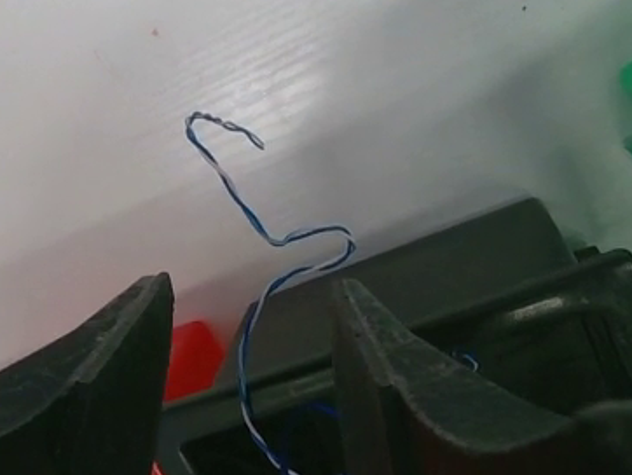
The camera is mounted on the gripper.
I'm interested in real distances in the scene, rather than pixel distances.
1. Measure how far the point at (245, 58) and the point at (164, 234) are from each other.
I'd say 0.069 m.
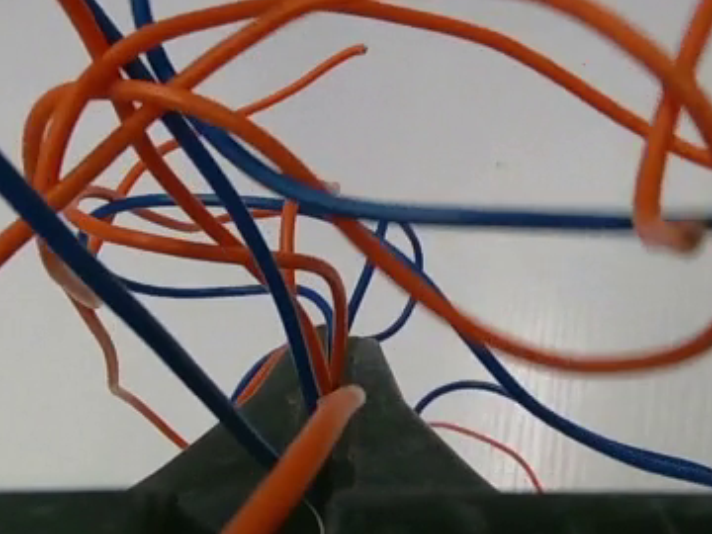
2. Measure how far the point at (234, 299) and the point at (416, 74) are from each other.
I'd say 0.172 m.
